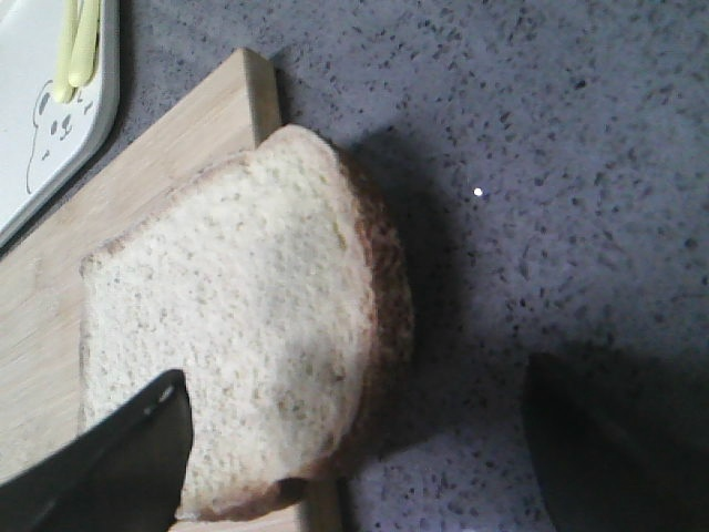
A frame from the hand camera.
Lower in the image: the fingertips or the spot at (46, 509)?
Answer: the spot at (46, 509)
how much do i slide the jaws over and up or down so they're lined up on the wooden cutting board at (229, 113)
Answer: 50 mm left and 47 mm up
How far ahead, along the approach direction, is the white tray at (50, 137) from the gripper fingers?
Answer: 270 mm
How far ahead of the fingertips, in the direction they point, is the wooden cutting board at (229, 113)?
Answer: 116 mm
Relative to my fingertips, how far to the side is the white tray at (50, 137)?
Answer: 205 mm left
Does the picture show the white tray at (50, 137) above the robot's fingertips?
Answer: yes
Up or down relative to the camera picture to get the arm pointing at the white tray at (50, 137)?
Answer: up
